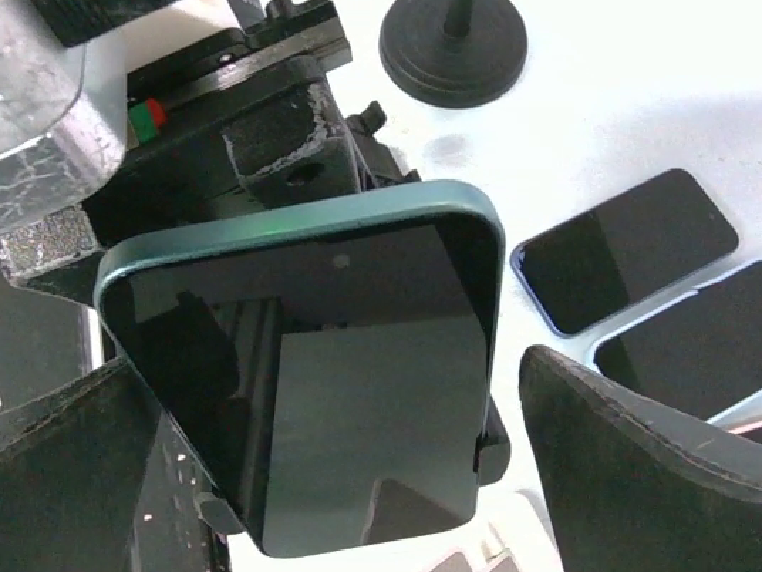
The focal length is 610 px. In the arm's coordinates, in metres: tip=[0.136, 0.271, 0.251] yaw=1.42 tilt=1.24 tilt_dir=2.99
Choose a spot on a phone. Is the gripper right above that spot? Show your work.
Phone: pixel (656, 234)
Where the gripper would land: (337, 357)
Gap right in the picture ≈ 0.214 m
Gap up in the picture ≈ 0.139 m
Picture right, in the arm's axes = (cos(yaw), sin(yaw)) = (cos(1.42), sin(1.42)) = (0.150, 0.989)
Picture up, in the arm's axes = (-sin(yaw), cos(yaw)) = (-0.989, 0.150)
Move = gap right · picture right + gap up · picture up = 0.214 · (0.150, 0.989) + 0.139 · (-0.989, 0.150) = (-0.105, 0.232) m
Goal = tip + move = (0.136, 0.271) + (-0.105, 0.232) = (0.031, 0.503) m
Length of the move = √((-0.105)² + 0.232²) = 0.255 m
Lined up (within 0.02 m)? 0.255 ≥ 0.02, so no
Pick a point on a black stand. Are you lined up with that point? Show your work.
Black stand: pixel (454, 37)
Where the gripper would land: (337, 357)
Gap right in the picture ≈ 0.085 m
Gap up in the picture ≈ 0.294 m
Picture right, in the arm's axes = (cos(yaw), sin(yaw)) = (cos(1.42), sin(1.42)) = (0.150, 0.989)
Picture up, in the arm's axes = (-sin(yaw), cos(yaw)) = (-0.989, 0.150)
Move = gap right · picture right + gap up · picture up = 0.085 · (0.150, 0.989) + 0.294 · (-0.989, 0.150) = (-0.278, 0.128) m
Goal = tip + move = (0.136, 0.271) + (-0.278, 0.128) = (-0.142, 0.399) m
Length of the move = √((-0.278)² + 0.128²) = 0.306 m
Lined up (within 0.02 m)? 0.306 ≥ 0.02, so no
